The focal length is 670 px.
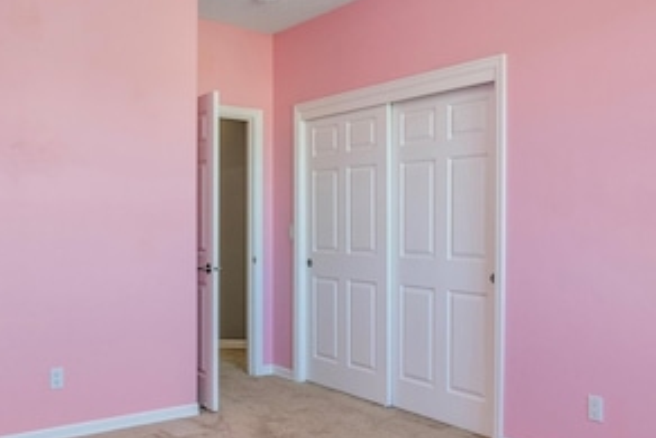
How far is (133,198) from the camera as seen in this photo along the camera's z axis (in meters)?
3.93

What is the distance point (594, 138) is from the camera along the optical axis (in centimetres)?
318

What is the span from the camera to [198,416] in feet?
13.3

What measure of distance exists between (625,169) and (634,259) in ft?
1.33

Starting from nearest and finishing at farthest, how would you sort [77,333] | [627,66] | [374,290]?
[627,66] < [77,333] < [374,290]

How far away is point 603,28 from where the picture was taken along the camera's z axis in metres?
3.14

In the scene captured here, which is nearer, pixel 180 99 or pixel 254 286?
pixel 180 99

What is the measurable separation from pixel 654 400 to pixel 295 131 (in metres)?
3.06

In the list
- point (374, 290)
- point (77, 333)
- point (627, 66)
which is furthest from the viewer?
point (374, 290)

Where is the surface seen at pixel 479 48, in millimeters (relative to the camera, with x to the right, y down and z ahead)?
(826, -933, 3705)

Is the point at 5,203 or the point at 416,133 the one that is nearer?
the point at 5,203

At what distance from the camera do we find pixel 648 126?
2.98m

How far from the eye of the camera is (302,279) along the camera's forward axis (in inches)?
198

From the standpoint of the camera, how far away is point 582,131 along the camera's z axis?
3.22 meters

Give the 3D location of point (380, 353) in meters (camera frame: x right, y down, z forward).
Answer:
(0.34, 0.90, 4.44)

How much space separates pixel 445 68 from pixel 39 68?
2.27 m

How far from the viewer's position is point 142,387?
3.94 meters

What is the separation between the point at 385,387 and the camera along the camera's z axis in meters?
4.39

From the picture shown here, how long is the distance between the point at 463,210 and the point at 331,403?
5.14ft

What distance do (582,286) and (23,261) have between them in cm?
286

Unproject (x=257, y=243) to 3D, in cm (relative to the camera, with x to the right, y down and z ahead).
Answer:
(-56, 20, 523)

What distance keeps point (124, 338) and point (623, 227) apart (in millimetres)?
2737
